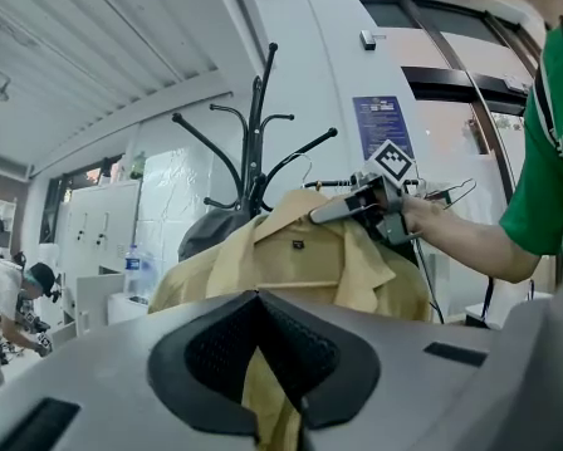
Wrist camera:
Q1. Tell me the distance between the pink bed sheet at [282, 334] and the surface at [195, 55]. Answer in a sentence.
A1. I can't answer that: there isn't a pink bed sheet in the photo.

